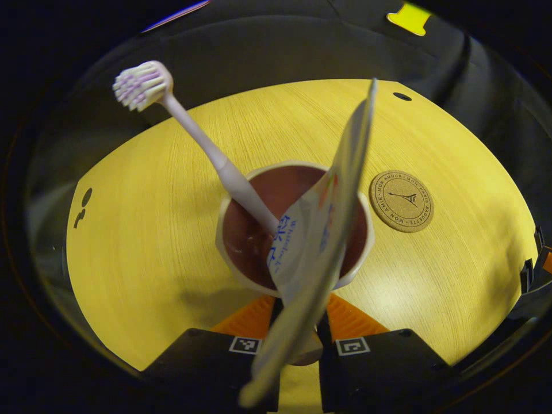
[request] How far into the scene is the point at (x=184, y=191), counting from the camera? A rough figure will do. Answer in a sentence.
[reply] From the viewpoint of this photo, the point at (x=184, y=191) is 22 centimeters away.
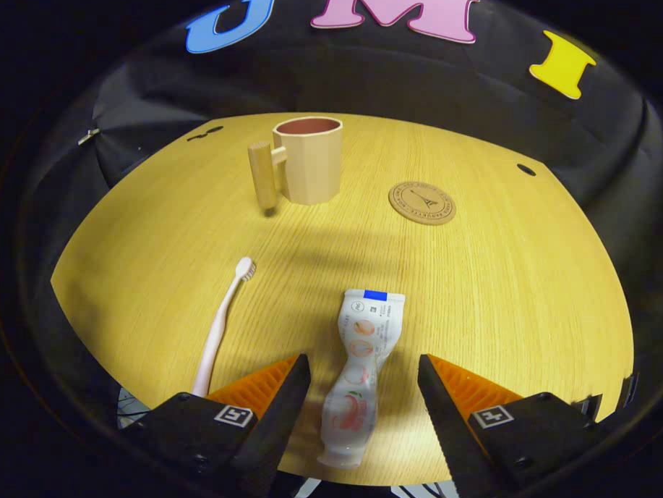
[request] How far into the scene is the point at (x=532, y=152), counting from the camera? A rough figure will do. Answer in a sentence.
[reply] From the viewpoint of this photo, the point at (x=532, y=152) is 43 centimeters away.
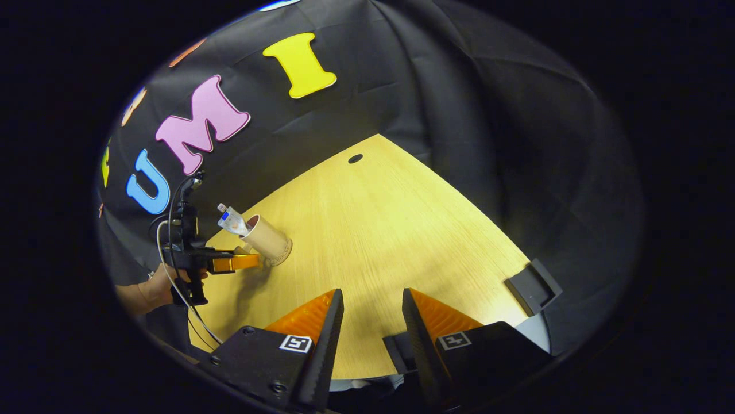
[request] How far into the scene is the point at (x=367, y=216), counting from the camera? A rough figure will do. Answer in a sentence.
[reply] From the viewpoint of this photo, the point at (x=367, y=216) is 36 centimeters away.
